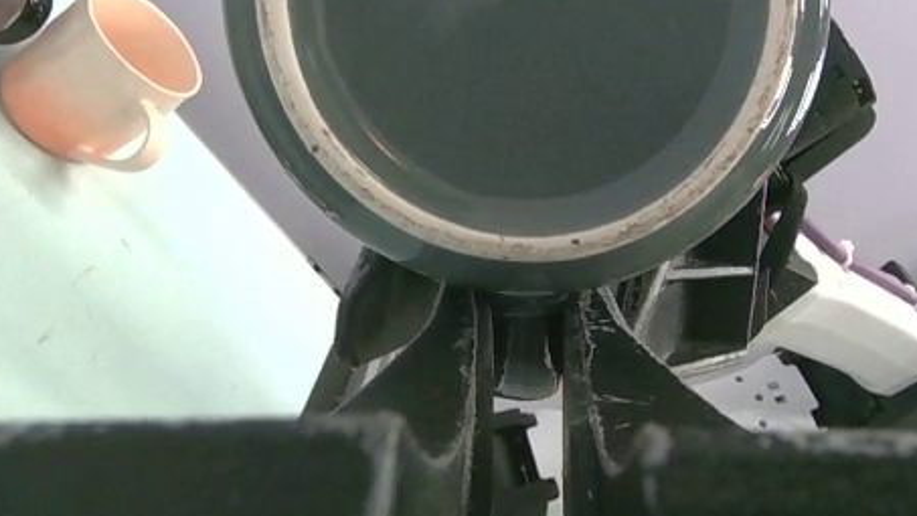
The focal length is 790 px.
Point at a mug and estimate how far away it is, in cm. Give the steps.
Position in the image: (112, 67)
Endpoints: (45, 149), (171, 23)
Span in pixels = sqrt((171 - 45)^2 + (149 - 23)^2) = 178 px
Real span: about 11.5 cm
Depth = focal length * real span / span in pixels = 790 * 11.5 / 178 = 51.0 cm
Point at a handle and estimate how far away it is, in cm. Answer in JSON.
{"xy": [39, 1], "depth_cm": 46.4}
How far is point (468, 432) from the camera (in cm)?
7.3
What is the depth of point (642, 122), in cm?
10.7
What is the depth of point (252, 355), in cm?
56.2
